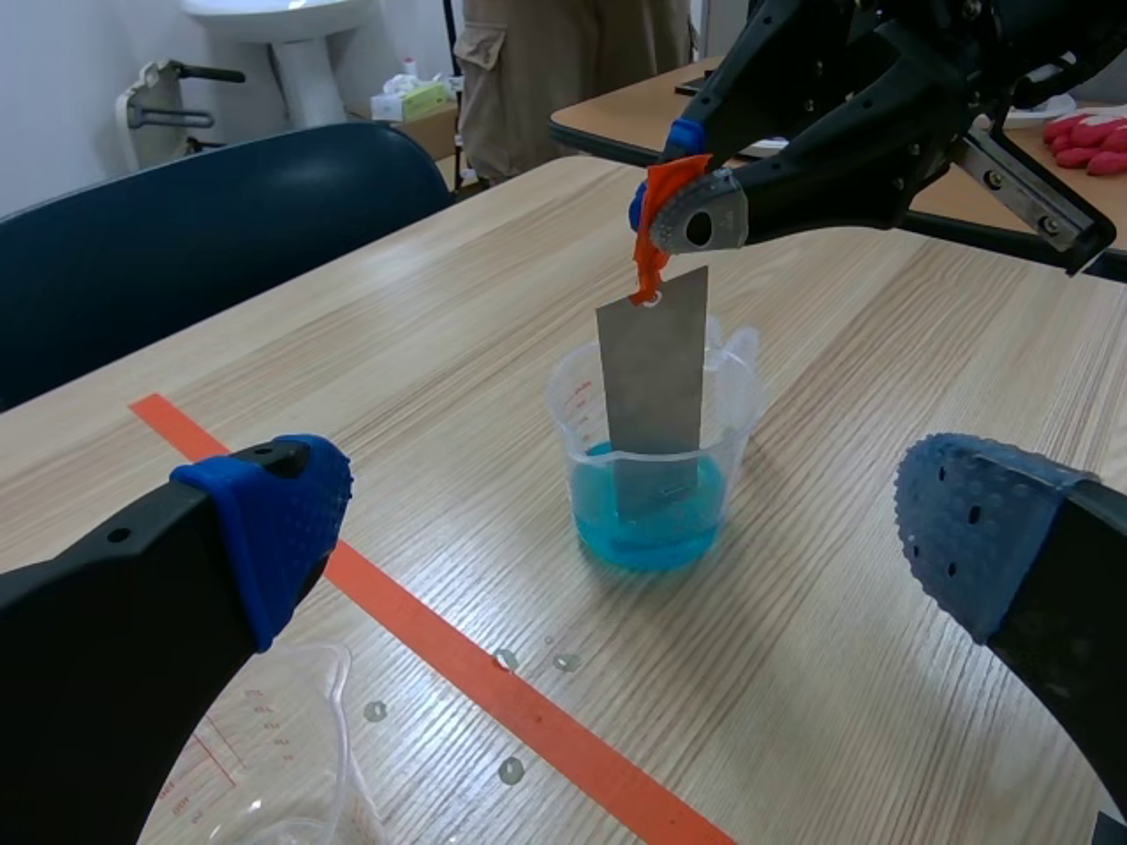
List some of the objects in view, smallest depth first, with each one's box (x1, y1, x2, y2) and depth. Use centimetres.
orange tape strip: [130, 394, 734, 845]; 25.2 cm
clear plastic measuring cup: [141, 644, 386, 845]; 27.4 cm
clear plastic measuring cup: [548, 317, 764, 570]; 31.6 cm
dark blue chair: [0, 123, 451, 410]; 54.9 cm
cardboard box: [372, 81, 449, 121]; 214.5 cm
cardboard box: [391, 102, 458, 160]; 216.8 cm

